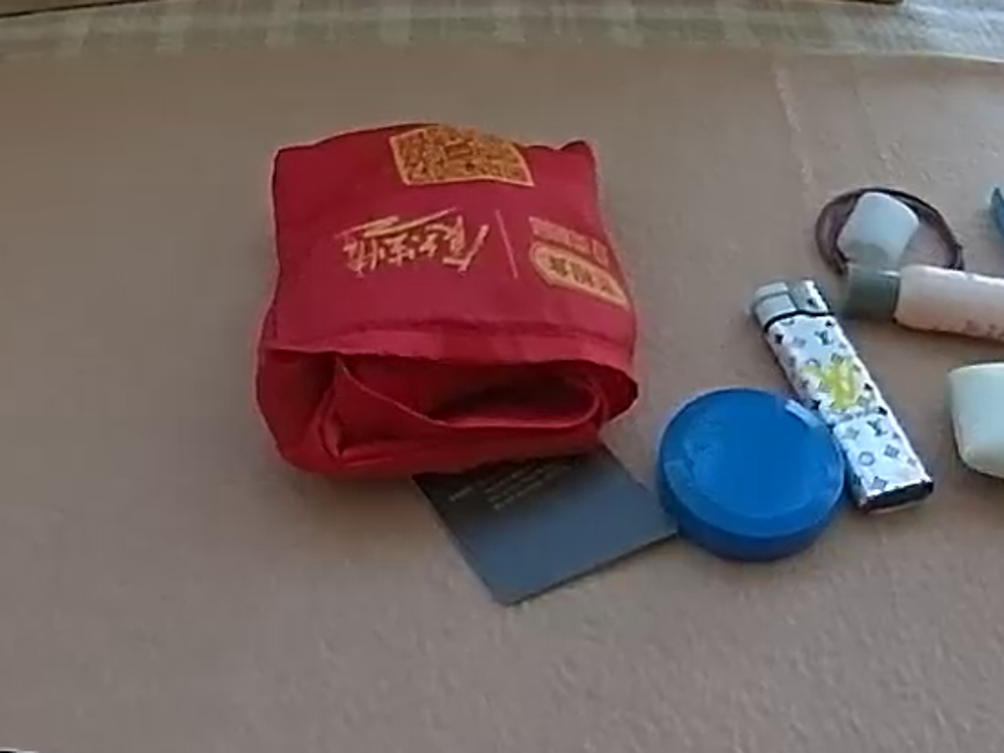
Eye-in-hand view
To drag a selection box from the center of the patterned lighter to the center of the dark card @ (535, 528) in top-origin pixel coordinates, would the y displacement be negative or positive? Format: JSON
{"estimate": "positive"}
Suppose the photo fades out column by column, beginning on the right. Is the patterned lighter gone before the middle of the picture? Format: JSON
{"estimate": "yes"}
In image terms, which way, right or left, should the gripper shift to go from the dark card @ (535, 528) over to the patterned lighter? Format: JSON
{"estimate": "right"}
